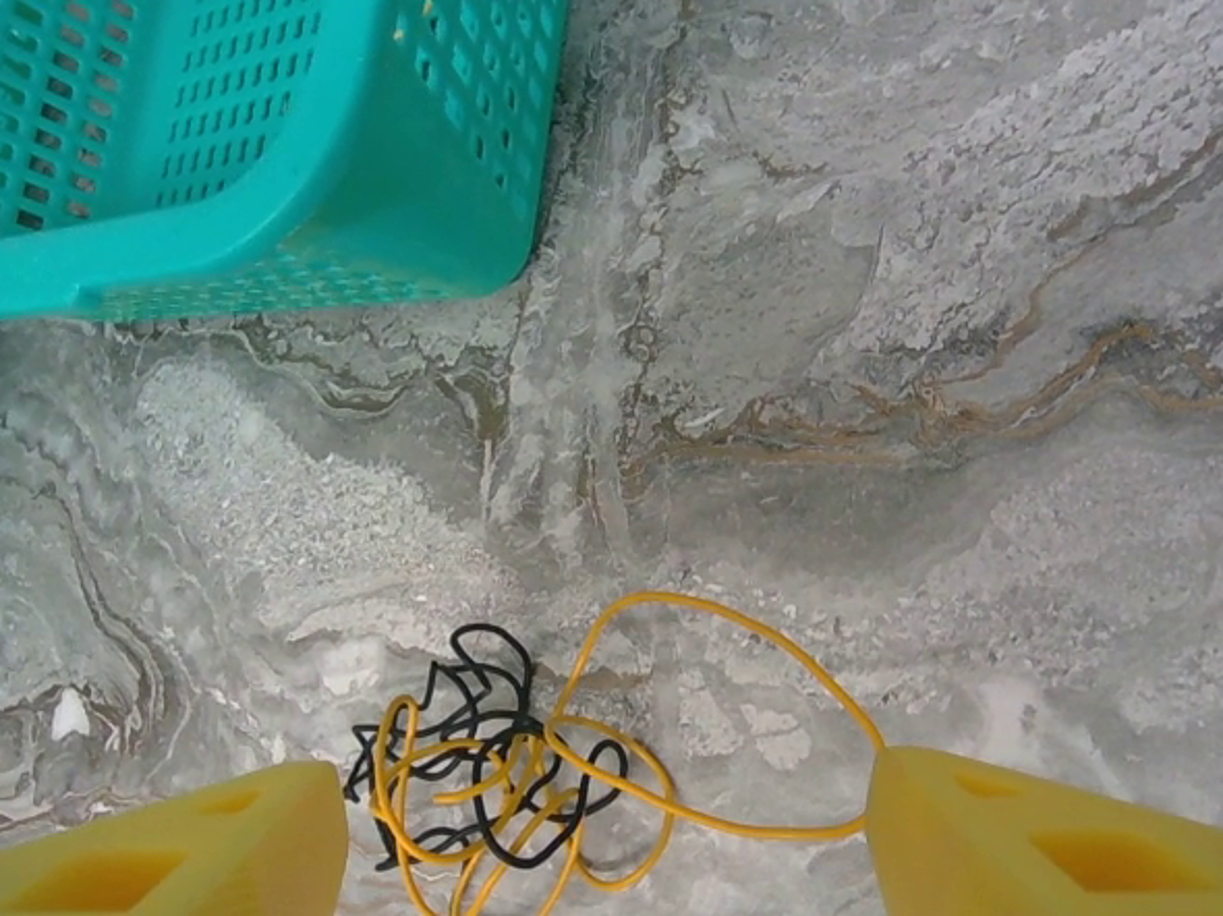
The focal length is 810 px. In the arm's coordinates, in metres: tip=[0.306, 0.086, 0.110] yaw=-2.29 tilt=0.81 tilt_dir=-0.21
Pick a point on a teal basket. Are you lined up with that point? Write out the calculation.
Teal basket: at (152, 152)
Where the gripper would land if lowered vertically: (804, 740)
Gap right in the image ≈ -0.236 m
Gap up in the image ≈ 0.220 m
Image right, in the arm's axes = (cos(yaw), sin(yaw)) = (cos(-2.29), sin(-2.29)) = (-0.659, -0.752)
Image up, in the arm's axes = (-sin(yaw), cos(yaw)) = (0.752, -0.659)
Move = gap right · image right + gap up · image up = -0.236 · (-0.659, -0.752) + 0.220 · (0.752, -0.659) = (0.321, 0.032) m
Goal = tip + move = (0.306, 0.086) + (0.321, 0.032) = (0.627, 0.118) m
Distance to move = √(0.321² + 0.032²) = 0.323 m
Lined up (within 0.02 m)? 0.323 ≥ 0.02, so no
